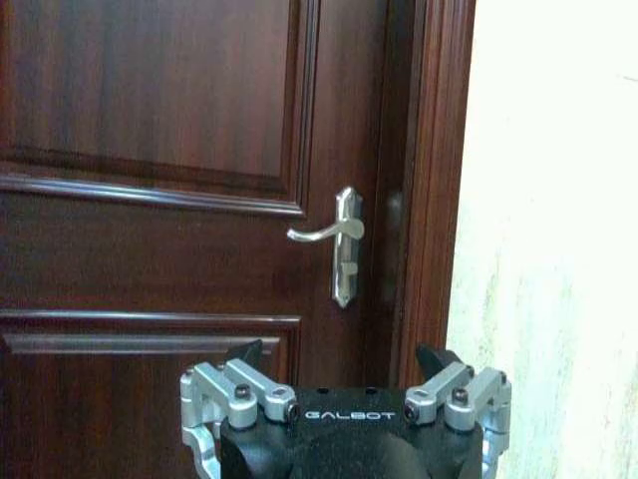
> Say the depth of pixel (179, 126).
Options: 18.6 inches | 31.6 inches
18.6 inches
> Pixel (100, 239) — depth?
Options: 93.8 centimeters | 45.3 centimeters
45.3 centimeters
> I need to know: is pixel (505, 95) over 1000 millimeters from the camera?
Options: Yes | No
No
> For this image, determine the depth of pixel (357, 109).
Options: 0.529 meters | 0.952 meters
0.529 meters
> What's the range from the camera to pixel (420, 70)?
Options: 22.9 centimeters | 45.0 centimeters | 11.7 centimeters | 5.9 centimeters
45.0 centimeters
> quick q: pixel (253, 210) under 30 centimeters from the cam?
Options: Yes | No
No
